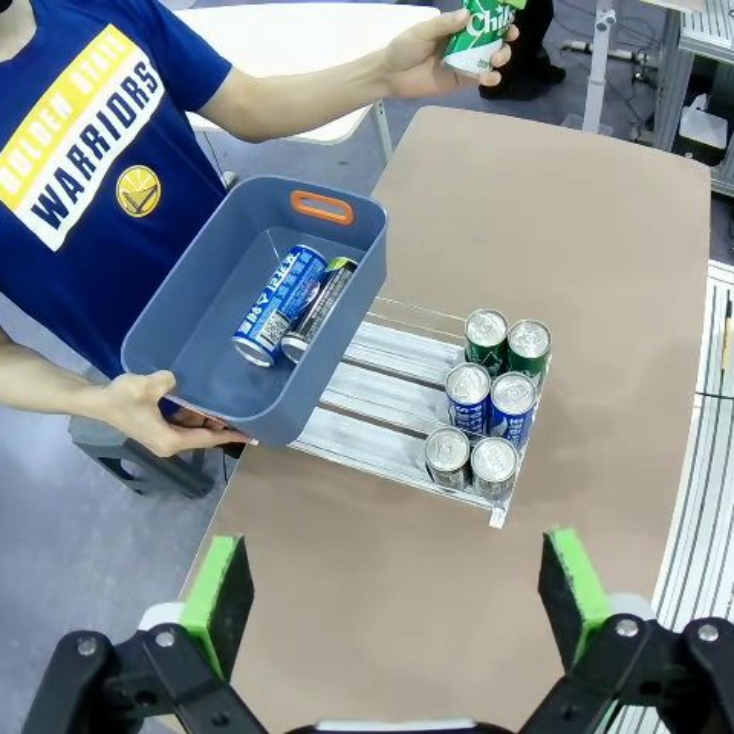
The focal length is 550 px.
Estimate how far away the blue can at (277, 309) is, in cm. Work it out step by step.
Physical size ≈ 13.7 cm
Edges: (248, 359), (313, 249)
Size in pixels = √((313 - 248)² + (359 - 249)²) = 128 px
Depth = focal length × physical size / size in pixels = 550 × 13.7 / 128 = 58.9 cm
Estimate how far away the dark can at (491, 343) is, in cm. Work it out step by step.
Physical size ≈ 4.5 cm
Edges: (467, 343), (505, 343)
Size in pixels = 505 - 467 = 38 px
Depth = focal length × physical size / size in pixels = 550 × 4.5 / 38 = 65.1 cm
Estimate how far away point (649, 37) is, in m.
2.474
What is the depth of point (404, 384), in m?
0.776
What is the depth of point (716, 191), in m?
1.816
